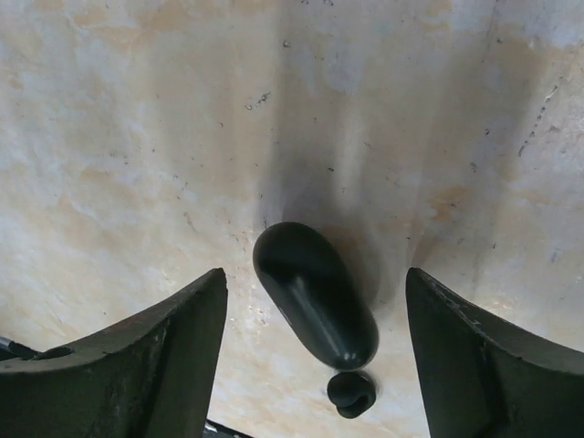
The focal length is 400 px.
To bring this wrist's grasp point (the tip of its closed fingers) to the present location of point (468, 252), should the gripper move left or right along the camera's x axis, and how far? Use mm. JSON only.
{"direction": "right", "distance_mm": 54}

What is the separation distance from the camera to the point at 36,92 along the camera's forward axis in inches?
6.98

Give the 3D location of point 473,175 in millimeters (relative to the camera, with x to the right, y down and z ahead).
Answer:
(58, -14, 122)

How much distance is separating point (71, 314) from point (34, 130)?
0.433 feet

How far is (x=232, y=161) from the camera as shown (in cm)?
15.6

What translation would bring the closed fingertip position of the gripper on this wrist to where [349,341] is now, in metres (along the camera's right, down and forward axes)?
(0.012, 0.025, 0.000)

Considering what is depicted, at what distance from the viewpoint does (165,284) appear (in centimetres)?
21.3

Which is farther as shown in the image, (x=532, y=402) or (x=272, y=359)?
(x=272, y=359)

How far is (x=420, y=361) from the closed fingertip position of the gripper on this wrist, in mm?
47

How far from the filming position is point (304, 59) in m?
0.125

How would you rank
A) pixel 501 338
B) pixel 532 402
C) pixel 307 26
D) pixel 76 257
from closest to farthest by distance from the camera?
pixel 532 402 < pixel 501 338 < pixel 307 26 < pixel 76 257

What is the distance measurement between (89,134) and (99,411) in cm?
14.2

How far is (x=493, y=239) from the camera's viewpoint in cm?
13.0

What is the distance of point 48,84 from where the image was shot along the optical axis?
17.2cm

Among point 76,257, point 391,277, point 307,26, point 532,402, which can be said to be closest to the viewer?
point 532,402

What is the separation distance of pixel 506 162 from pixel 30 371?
12.4cm

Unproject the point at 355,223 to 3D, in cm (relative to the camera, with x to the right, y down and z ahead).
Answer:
(2.4, 0.2, 14.8)

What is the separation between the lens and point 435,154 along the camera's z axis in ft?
0.405

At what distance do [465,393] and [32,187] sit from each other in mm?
221

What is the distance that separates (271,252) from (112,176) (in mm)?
89

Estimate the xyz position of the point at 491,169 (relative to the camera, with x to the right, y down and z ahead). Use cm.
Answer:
(6.3, -1.6, 11.9)

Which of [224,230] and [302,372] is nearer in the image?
[224,230]

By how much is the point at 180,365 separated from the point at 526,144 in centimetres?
11.4

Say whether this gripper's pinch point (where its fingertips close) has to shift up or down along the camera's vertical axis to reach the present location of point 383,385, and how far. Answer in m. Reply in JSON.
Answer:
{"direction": "down", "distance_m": 0.061}

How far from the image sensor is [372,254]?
0.502ft

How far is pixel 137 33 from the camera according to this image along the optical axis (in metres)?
0.143

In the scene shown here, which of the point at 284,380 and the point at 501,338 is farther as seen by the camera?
the point at 284,380
